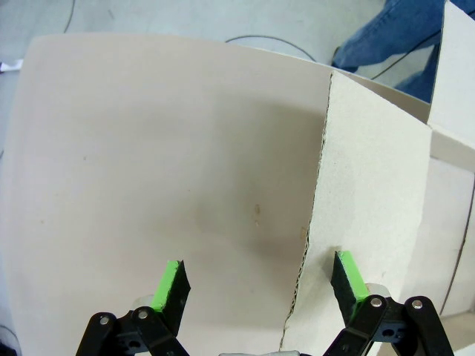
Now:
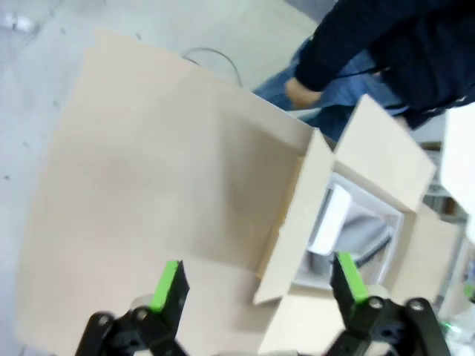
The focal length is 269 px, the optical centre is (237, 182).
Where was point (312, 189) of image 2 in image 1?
[402, 203]
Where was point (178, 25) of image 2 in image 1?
[202, 16]
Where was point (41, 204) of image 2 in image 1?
[14, 272]
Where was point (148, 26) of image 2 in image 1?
[170, 26]
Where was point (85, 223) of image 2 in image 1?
[62, 292]
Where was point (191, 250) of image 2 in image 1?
[211, 317]
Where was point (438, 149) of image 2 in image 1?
out of view
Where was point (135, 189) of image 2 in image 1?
[107, 242]
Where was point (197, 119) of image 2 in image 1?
[175, 114]
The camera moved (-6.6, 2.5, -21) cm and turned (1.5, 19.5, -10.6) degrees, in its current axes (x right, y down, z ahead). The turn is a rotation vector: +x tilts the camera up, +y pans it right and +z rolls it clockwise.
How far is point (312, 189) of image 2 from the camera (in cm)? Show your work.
In image 1: (402, 203)
Lens distortion: too large to triangulate
Estimated depth: about 41.0 cm
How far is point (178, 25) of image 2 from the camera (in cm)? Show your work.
In image 1: (202, 16)
Lens distortion: too large to triangulate
Estimated depth: about 120.8 cm
